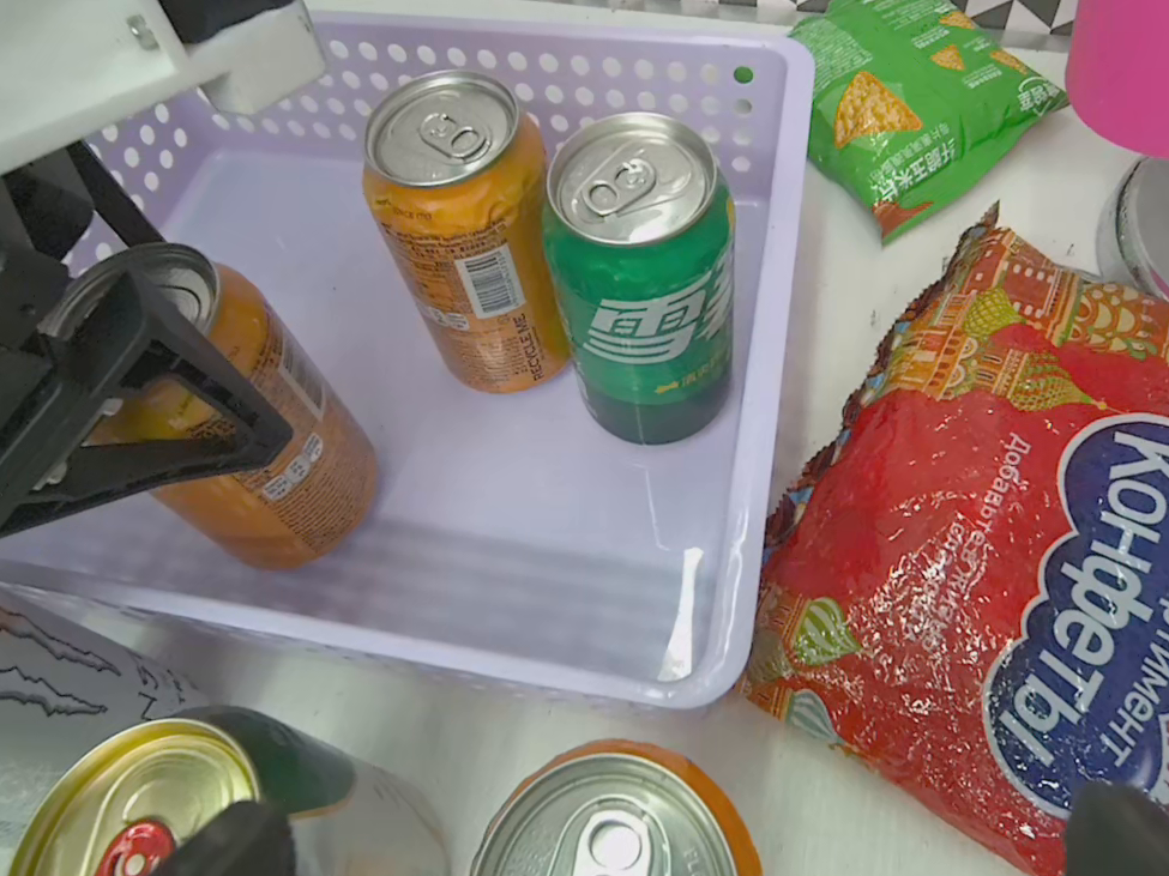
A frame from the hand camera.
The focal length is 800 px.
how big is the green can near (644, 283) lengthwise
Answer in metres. 0.12 m
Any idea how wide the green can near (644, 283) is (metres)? 0.06 m
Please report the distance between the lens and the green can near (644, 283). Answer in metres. 0.25 m
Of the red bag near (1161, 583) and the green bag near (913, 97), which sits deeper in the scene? the green bag
